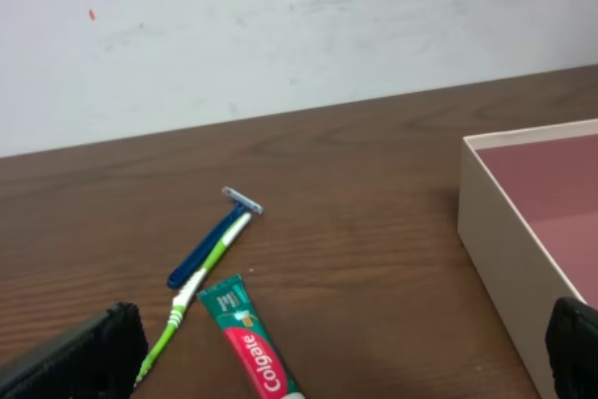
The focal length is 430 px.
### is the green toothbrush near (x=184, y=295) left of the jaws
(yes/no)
yes

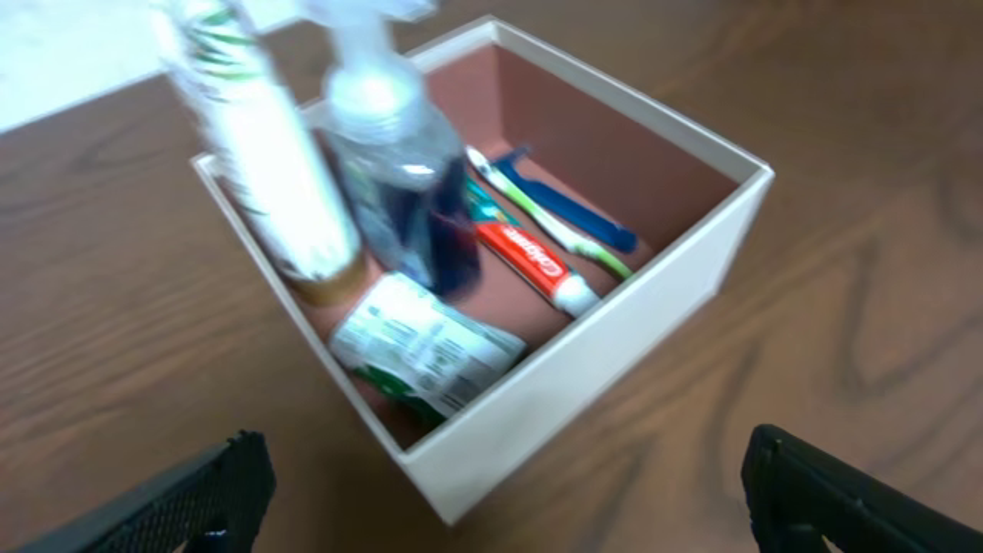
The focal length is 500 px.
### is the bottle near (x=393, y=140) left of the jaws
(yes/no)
yes

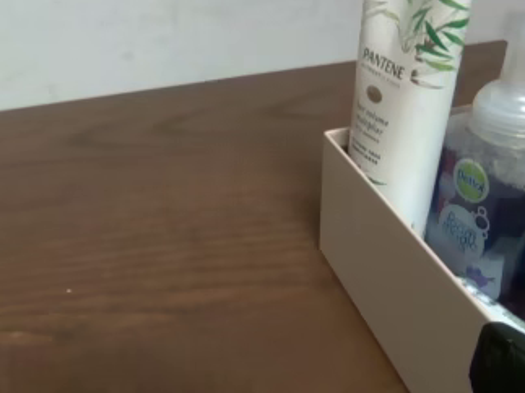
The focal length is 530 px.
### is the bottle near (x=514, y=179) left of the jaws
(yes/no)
no

